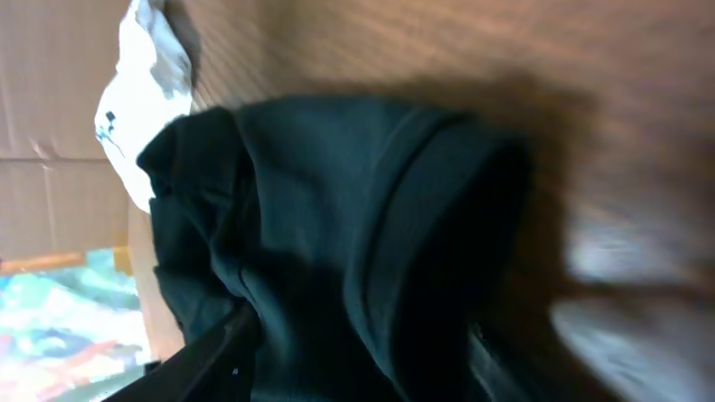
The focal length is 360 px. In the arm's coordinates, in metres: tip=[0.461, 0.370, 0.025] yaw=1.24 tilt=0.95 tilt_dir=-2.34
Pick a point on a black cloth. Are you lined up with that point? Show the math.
Black cloth: at (336, 204)
Going straight down, the gripper lands at: (355, 331)
Offset right in the image ≈ -0.036 m
Offset up in the image ≈ 0.030 m
Image right, in the arm's axes = (cos(yaw), sin(yaw)) = (cos(1.24), sin(1.24)) = (0.325, 0.946)
Image up, in the arm's axes = (-sin(yaw), cos(yaw)) = (-0.946, 0.325)
Move = offset right · image right + offset up · image up = -0.036 · (0.325, 0.946) + 0.030 · (-0.946, 0.325) = (-0.040, -0.024) m
New position = tip + move = (0.461, 0.370) + (-0.040, -0.024) = (0.421, 0.346) m
Distance to move = √((-0.040)² + (-0.024)²) = 0.047 m
Lined up (within 0.02 m)? 0.047 ≥ 0.02, so no
